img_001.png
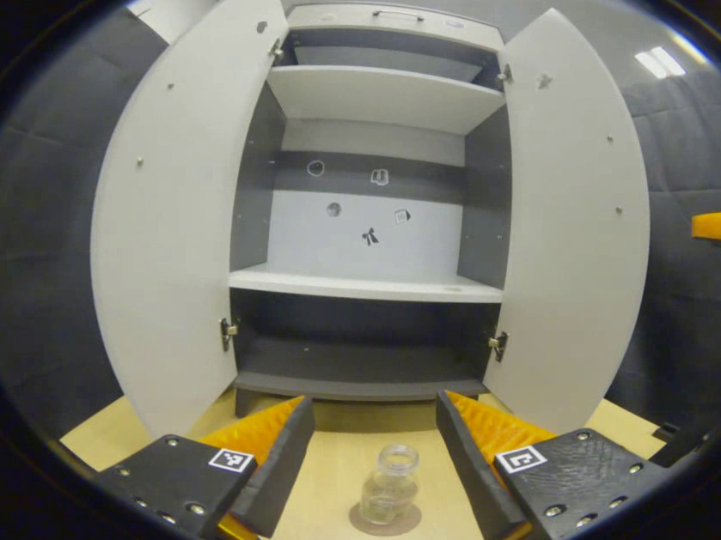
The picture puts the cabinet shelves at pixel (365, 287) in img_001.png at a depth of 16.9 inches.
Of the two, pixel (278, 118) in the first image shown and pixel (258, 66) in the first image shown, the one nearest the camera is pixel (258, 66) in the first image shown.
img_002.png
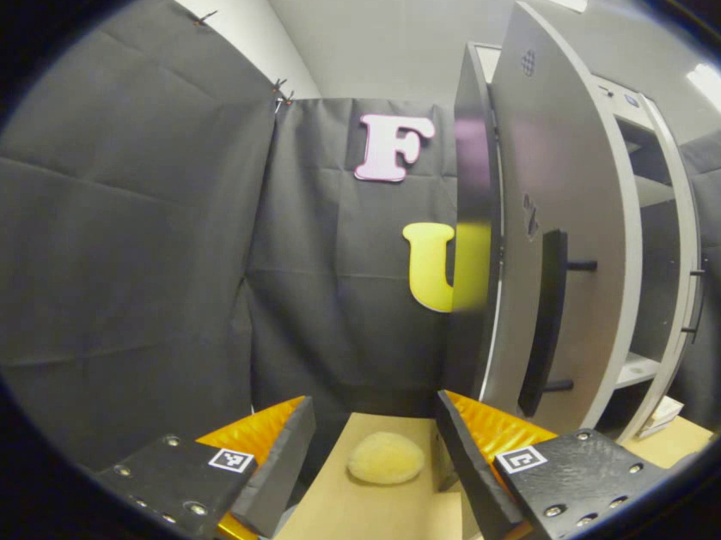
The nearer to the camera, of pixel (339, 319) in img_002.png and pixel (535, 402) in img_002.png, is pixel (535, 402) in img_002.png.
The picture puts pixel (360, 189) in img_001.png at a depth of 26.5 inches.
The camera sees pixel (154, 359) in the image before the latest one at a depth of 8.7 inches.
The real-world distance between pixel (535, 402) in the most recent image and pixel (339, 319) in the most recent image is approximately 28.9 inches.
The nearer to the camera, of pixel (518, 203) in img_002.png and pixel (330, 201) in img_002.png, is pixel (518, 203) in img_002.png.
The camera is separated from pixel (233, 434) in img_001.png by 3.5 inches.
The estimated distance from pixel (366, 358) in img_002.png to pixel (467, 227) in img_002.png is 22.3 inches.
